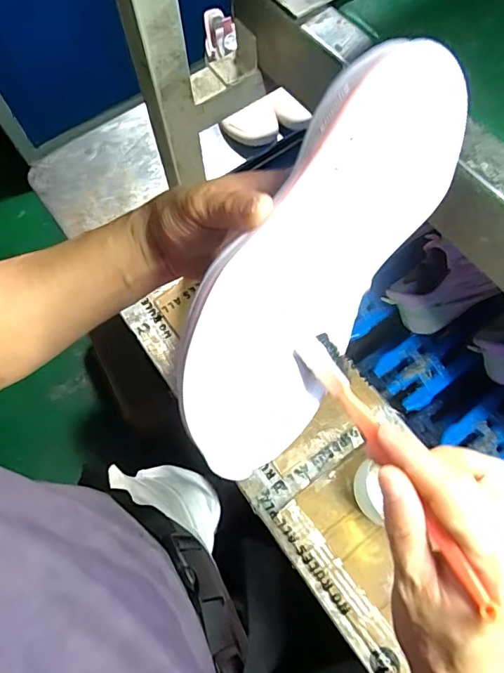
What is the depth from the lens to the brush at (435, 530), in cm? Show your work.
Edge pixels: (302, 338), (495, 615)
Physical size parallel to the image plane ~ 19.1 cm
Apparent size = sqrt((495 - 302)**2 + (615 - 338)**2) = 338 px
Focal length ~ 470 px
Distance = focal length * physical size / apparent size = 470 * 19.1 / 338 = 26.6 cm
